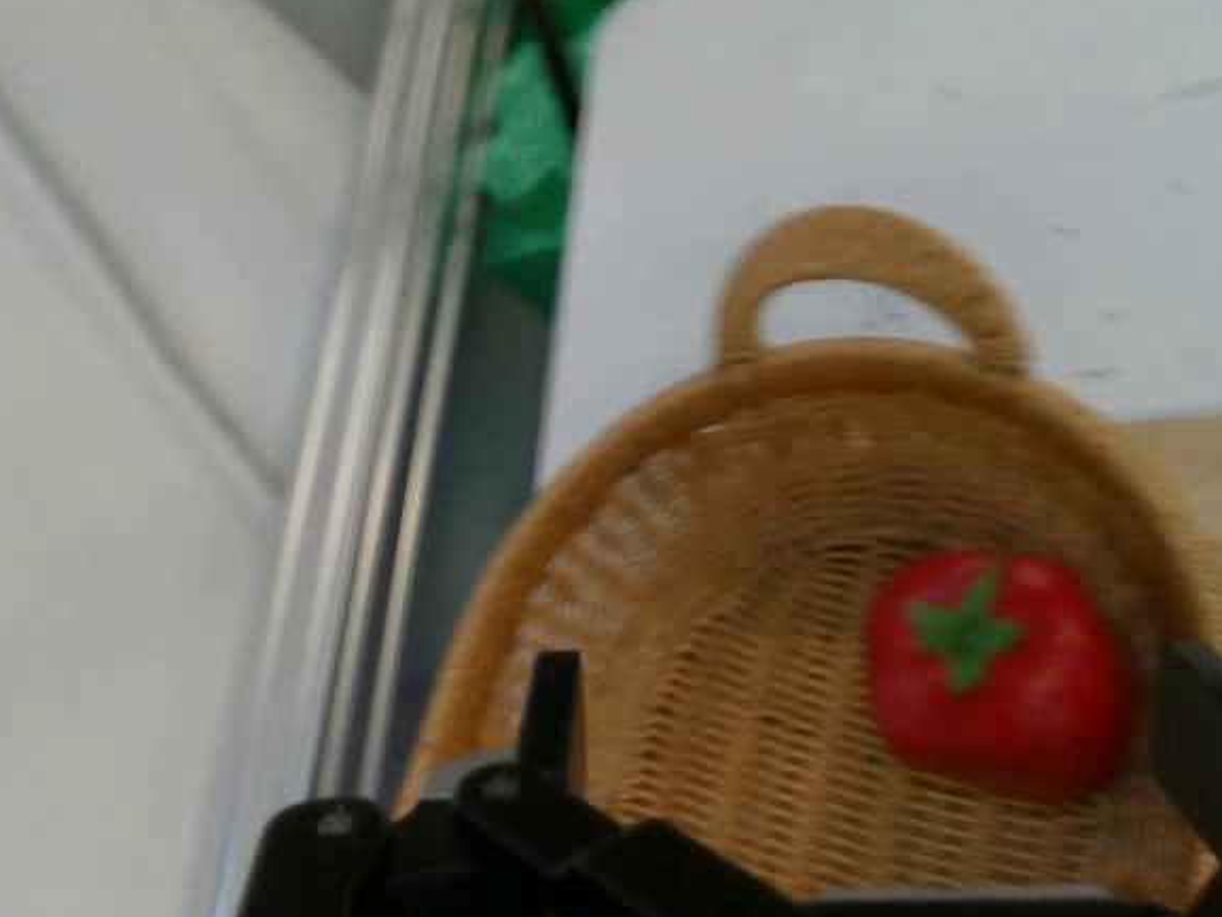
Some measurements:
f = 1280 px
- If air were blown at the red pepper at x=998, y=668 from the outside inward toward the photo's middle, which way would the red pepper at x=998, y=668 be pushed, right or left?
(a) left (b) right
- a
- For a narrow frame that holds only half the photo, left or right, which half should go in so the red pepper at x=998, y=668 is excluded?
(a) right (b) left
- b
